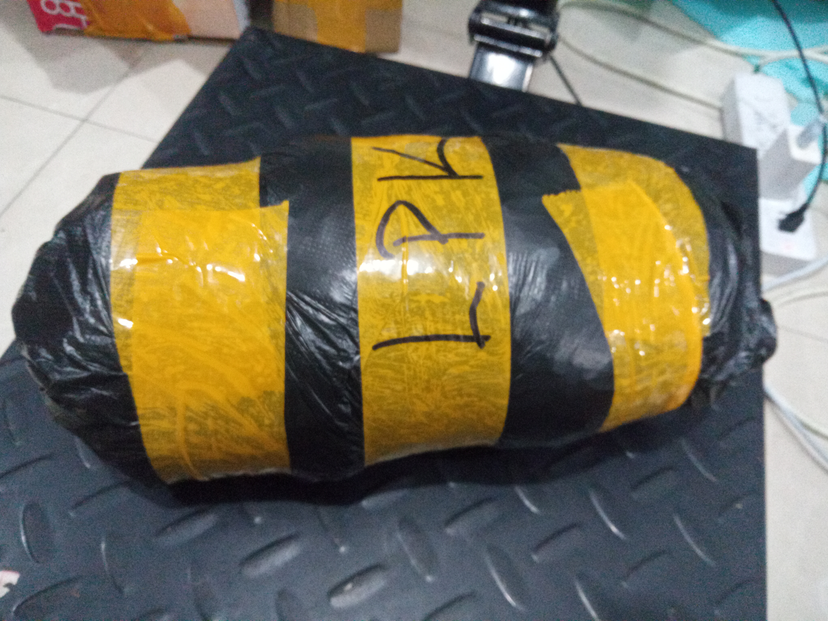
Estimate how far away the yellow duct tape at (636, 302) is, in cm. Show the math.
Edge pixels: (597, 148), (665, 412)
Real size: about 10.8 cm
Size in pixels = sqrt((665 - 597)^2 + (412 - 148)^2) = 273 px
Focal length: about 670 px
Depth = focal length * real size / size in pixels = 670 * 10.8 / 273 = 26.5 cm
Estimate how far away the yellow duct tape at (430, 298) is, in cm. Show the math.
Edge pixels: (428, 135), (438, 449)
Real size: about 11.9 cm
Size in pixels = sqrt((438 - 428)^2 + (449 - 135)^2) = 314 px
Depth = focal length * real size / size in pixels = 670 * 11.9 / 314 = 25.4 cm
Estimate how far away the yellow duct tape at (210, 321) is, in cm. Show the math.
Edge pixels: (198, 167), (200, 479)
Real size: about 11.4 cm
Size in pixels = sqrt((200 - 198)^2 + (479 - 167)^2) = 312 px
Depth = focal length * real size / size in pixels = 670 * 11.4 / 312 = 24.5 cm
